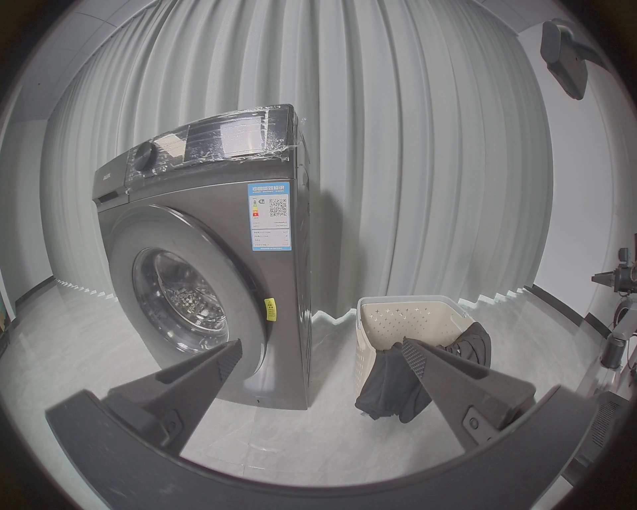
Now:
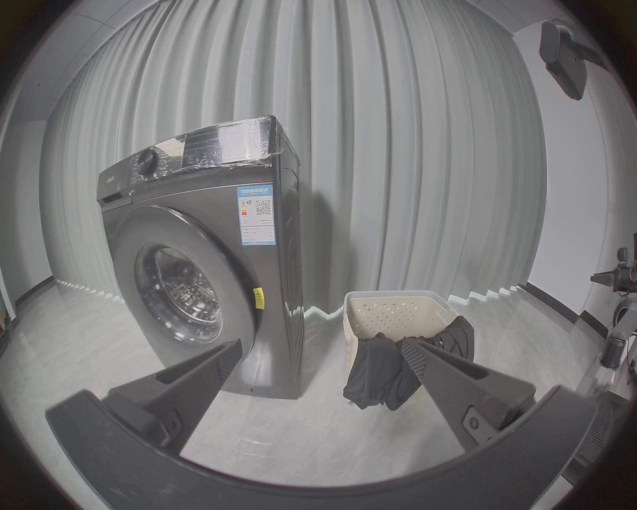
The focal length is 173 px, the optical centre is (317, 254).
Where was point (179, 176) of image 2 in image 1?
[181, 171]
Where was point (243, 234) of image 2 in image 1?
[253, 238]
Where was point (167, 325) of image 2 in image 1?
[169, 334]
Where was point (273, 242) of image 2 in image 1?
[288, 247]
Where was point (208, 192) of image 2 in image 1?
[214, 189]
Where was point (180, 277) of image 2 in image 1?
[181, 281]
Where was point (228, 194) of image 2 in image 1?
[237, 192]
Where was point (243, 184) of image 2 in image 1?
[255, 180]
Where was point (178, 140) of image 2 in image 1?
[181, 131]
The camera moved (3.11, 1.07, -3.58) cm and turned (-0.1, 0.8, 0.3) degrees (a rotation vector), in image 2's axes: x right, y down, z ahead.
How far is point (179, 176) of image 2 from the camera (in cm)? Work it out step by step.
Same point in image 1: (181, 171)
Lens distortion: too large to triangulate
Depth by eye ≈ 26.1 cm
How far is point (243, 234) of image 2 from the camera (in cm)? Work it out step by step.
Same point in image 1: (253, 238)
Lens distortion: small
Corrected for the turn = (253, 238) rotated by (0.1, -0.8, -0.3) degrees = (250, 238)
Disparity in x = 250 - 243 = 7 px, too small to triangulate
Depth by eye ≈ 30.8 cm
